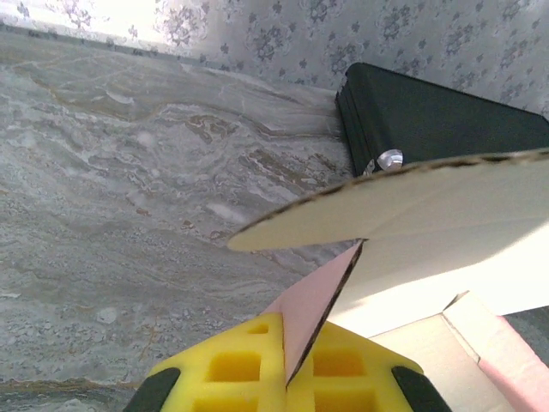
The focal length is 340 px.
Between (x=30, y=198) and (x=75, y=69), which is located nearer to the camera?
(x=30, y=198)

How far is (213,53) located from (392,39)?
26.2 cm

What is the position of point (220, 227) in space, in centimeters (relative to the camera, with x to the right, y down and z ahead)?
(-4.5, 1.7, 26.3)

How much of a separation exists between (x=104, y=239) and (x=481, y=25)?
0.59 m

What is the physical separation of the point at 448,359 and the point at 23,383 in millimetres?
241

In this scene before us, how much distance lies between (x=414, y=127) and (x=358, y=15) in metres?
0.23

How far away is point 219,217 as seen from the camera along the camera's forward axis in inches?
10.63

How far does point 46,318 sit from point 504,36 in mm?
679

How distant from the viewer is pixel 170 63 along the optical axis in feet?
1.38

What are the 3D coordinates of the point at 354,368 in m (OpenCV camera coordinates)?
(0.015, 0.033, 0.068)

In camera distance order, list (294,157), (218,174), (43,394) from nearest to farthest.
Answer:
(43,394), (218,174), (294,157)

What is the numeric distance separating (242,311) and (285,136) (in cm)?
21.6

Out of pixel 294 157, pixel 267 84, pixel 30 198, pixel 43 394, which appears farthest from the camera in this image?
pixel 267 84

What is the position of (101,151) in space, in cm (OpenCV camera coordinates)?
(-15.1, -4.7, 28.5)

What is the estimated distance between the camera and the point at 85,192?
0.25 meters

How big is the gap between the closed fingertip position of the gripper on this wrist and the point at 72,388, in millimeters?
140

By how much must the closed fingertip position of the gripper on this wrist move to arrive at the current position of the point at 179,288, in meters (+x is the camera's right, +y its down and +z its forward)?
(-0.066, 0.019, 0.127)

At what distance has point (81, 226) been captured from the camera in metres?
0.23

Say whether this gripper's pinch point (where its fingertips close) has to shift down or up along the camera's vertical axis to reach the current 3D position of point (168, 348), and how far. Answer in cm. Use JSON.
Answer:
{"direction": "down", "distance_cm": 4.6}

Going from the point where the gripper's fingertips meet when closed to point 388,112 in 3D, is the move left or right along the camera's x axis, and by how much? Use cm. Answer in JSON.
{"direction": "right", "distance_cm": 10.8}

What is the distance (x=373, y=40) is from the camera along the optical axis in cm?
48.9

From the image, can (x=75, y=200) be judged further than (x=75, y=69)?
No

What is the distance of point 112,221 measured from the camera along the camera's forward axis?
0.787 ft

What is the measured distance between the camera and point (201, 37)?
0.44 metres

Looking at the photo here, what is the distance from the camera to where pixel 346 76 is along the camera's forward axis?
0.41 meters

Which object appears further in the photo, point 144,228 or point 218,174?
point 218,174

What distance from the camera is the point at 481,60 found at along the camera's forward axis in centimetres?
54.8
